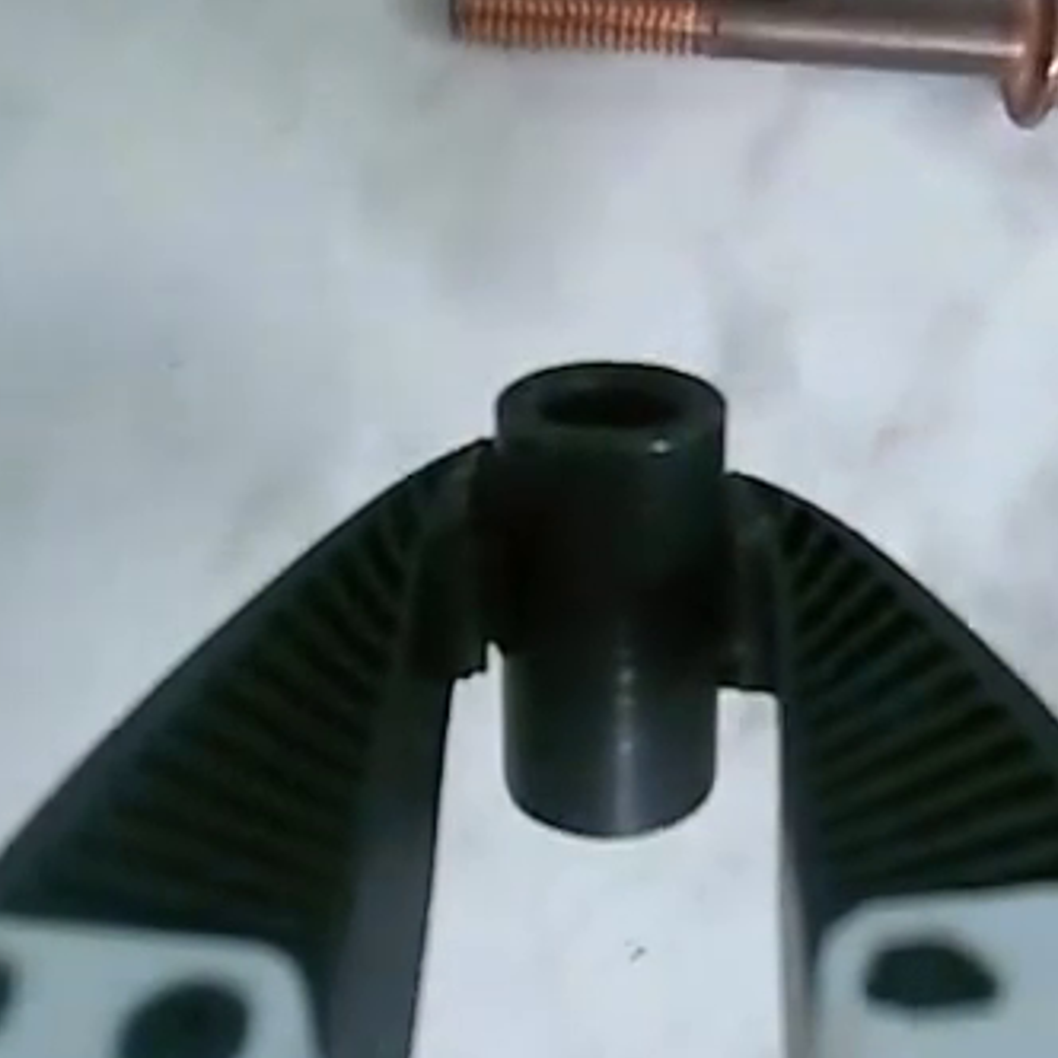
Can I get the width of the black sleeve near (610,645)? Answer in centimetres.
~2.2 centimetres.
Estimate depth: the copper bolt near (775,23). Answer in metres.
~0.157 metres.
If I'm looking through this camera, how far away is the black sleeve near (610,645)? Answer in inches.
~4.7 inches.
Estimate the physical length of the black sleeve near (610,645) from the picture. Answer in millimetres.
~42 millimetres.
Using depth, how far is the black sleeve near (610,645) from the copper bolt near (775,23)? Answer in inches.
~2.8 inches.
